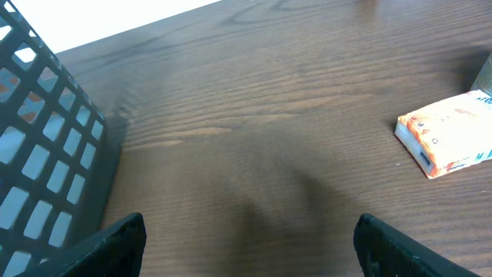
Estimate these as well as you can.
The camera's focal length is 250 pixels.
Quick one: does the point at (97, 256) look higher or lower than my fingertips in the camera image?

Lower.

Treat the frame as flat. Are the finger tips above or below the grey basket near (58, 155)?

Below.

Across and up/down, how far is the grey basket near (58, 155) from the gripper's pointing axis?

Left by 15.9 cm, down by 3.2 cm.

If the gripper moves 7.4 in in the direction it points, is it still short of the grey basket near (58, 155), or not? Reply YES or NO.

NO.

